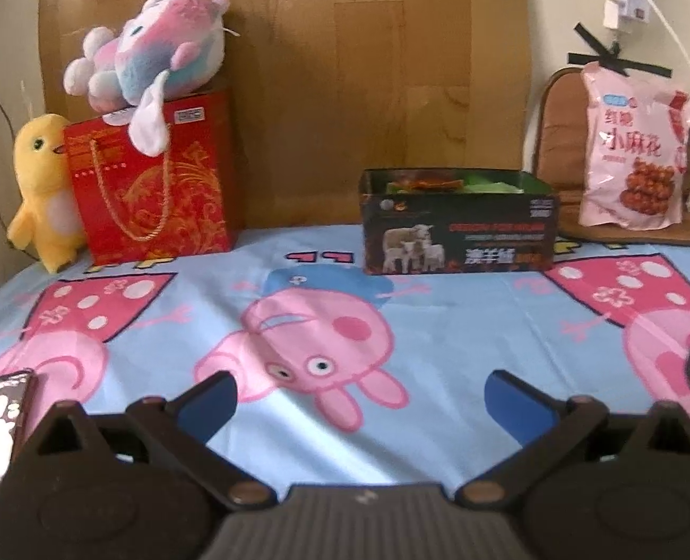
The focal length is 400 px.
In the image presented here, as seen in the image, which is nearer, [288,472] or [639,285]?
[288,472]

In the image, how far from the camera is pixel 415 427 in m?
0.23

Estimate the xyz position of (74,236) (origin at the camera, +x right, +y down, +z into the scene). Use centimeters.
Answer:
(-37.5, -6.0, 45.1)

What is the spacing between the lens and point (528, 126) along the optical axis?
0.50 metres

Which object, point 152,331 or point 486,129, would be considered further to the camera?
point 486,129

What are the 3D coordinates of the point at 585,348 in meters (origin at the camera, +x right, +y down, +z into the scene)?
(0.187, 0.054, 0.265)

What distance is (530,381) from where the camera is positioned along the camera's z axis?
0.802 ft

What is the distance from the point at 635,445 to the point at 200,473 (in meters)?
0.09

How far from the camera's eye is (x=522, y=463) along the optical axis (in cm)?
6.4

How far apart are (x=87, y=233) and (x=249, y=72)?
0.30 m

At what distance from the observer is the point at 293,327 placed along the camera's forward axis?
0.32m

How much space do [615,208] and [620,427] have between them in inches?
20.16

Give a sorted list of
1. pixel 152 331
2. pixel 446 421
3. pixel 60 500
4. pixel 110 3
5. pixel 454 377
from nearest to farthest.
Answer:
pixel 60 500, pixel 446 421, pixel 454 377, pixel 152 331, pixel 110 3

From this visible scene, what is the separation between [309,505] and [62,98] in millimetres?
676

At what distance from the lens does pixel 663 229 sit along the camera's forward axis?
44.2 centimetres

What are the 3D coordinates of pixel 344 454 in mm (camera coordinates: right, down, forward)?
(-1, 97, 206)

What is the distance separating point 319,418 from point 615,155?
19.16 inches

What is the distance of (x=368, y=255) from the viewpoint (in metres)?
0.38

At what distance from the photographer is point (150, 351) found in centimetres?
30.0

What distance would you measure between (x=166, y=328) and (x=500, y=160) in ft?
1.59

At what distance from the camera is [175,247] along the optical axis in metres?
0.46

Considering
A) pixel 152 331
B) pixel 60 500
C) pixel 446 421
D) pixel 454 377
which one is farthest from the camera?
pixel 152 331
